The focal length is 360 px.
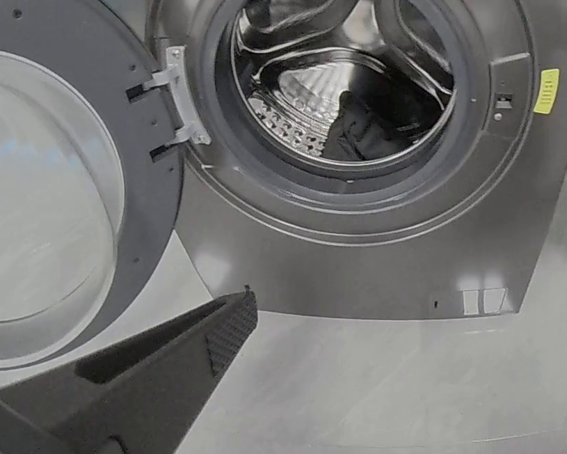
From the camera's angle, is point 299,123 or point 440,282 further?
point 299,123

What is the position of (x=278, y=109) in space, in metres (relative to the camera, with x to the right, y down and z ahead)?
(-0.017, -0.231, 0.721)

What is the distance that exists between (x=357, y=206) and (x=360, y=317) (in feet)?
0.94

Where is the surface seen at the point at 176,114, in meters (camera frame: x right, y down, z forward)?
(-0.138, -0.131, 0.452)

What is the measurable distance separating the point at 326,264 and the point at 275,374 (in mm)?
236

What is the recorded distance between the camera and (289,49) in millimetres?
650

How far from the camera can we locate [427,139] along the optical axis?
454 millimetres

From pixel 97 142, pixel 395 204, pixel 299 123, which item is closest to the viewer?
pixel 97 142

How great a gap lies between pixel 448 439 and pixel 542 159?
1.488 ft

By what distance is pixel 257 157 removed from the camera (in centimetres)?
49.0

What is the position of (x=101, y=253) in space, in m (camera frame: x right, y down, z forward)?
(-0.176, 0.032, 0.365)

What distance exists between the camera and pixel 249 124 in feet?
1.67

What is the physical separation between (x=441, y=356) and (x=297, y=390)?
25.3 centimetres

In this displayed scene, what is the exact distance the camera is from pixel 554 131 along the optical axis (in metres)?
0.32

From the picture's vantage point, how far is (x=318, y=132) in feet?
2.32

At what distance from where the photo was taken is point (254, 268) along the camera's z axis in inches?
25.63

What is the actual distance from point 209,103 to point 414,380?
0.54m

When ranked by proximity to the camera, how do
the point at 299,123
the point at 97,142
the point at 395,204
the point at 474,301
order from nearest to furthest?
the point at 97,142, the point at 395,204, the point at 474,301, the point at 299,123

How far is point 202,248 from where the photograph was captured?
2.140 ft

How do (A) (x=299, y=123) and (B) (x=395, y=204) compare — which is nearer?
(B) (x=395, y=204)

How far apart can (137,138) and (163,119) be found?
0.04m

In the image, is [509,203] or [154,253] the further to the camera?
[154,253]

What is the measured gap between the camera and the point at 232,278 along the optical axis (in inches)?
27.40
